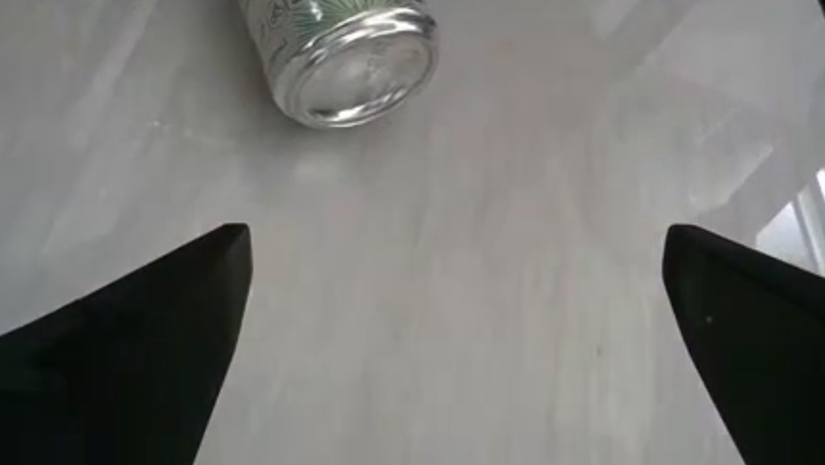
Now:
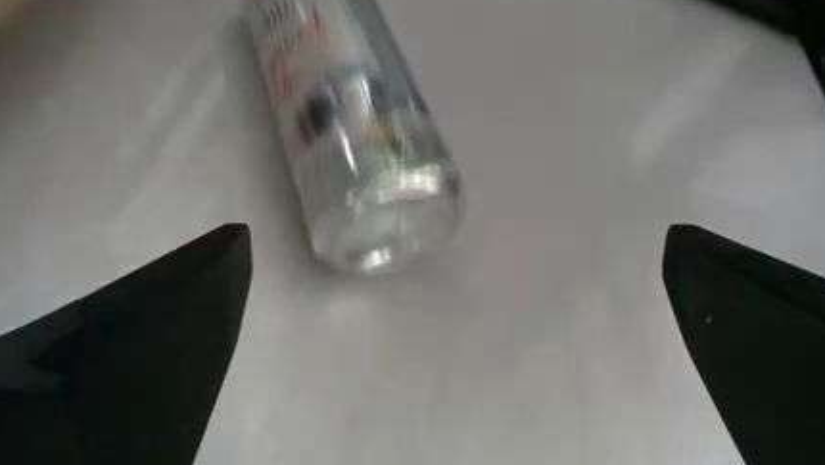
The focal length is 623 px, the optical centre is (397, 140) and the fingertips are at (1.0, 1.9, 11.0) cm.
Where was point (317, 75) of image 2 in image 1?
out of view
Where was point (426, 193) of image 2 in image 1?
[398, 33]
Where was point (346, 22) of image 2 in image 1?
out of view
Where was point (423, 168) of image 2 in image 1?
[393, 8]
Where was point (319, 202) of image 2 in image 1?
[278, 52]
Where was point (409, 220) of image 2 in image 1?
[380, 66]
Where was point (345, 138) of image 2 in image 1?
out of view
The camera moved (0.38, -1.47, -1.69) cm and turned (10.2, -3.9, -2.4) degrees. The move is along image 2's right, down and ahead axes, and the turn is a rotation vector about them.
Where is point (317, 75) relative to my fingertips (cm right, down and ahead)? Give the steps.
Same point in image 1: out of view, so can't triangulate
Depth by eye: about 22.2 cm
Right of the camera = (x - centre x) * depth / focal length = (317 - 397) * 22.2 / 623 = -2.9 cm
Down from the camera = (y - centre y) * depth / focal length = (75 - 140) * 22.2 / 623 = -2.3 cm
From the fingertips = (right, down, depth) - fingertips = (-2.9, -2.3, 22.2) - (1.0, 1.9, 11.0) = (-3.9, -4.2, 11.2) cm
Would the fingertips close on that exact spot? no
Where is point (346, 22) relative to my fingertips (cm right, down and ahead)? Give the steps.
Same point in image 1: out of view, so can't triangulate
Depth by eye: about 23.6 cm
Right of the camera = (x - centre x) * depth / focal length = (346 - 397) * 23.6 / 623 = -1.9 cm
Down from the camera = (y - centre y) * depth / focal length = (22 - 140) * 23.6 / 623 = -4.5 cm
From the fingertips = (right, down, depth) - fingertips = (-1.9, -4.5, 23.6) - (1.0, 1.9, 11.0) = (-2.9, -6.4, 12.6) cm
Would the fingertips close on that exact spot? no
